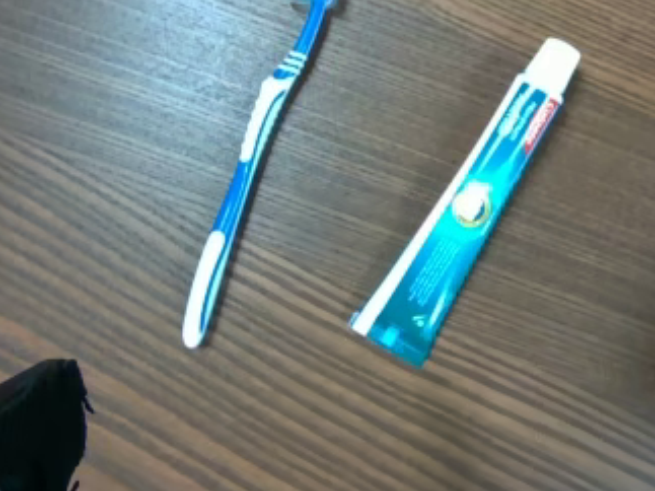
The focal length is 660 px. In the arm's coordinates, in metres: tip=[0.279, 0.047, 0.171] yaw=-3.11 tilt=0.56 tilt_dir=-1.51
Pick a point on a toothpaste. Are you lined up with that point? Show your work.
Toothpaste: at (400, 317)
Going straight down, the gripper lands at: (409, 287)
Error right in the picture ≈ -0.004 m
Error up in the picture ≈ -0.013 m
Picture right, in the arm's axes = (cos(yaw), sin(yaw)) = (cos(-3.11), sin(-3.11)) = (-1.000, -0.032)
Picture up, in the arm's axes = (-sin(yaw), cos(yaw)) = (0.032, -1.000)
Move = error right × picture right + error up × picture up = -0.004 × (-1.000, -0.032) + (-0.013) × (0.032, -1.000) = (0.004, 0.013) m
Target = tip + move = (0.279, 0.047) + (0.004, 0.013) = (0.283, 0.060) m
Length of the move = √(0.004² + 0.013²) = 0.014 m
Lined up (within 0.02 m)? 0.014 < 0.02, so yes
